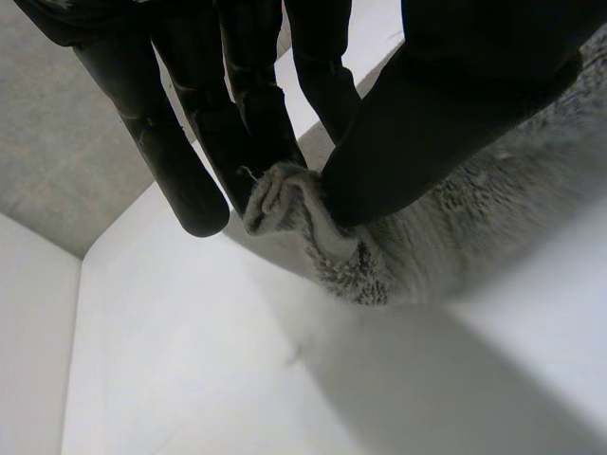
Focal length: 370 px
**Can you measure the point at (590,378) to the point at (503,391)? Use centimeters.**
3.4 cm.

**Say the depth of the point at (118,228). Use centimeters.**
67.2 cm.

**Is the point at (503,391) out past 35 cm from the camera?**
No.

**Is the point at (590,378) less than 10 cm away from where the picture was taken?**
No.

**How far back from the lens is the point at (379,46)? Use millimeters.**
495 mm.

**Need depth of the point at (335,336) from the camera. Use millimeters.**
241 mm.

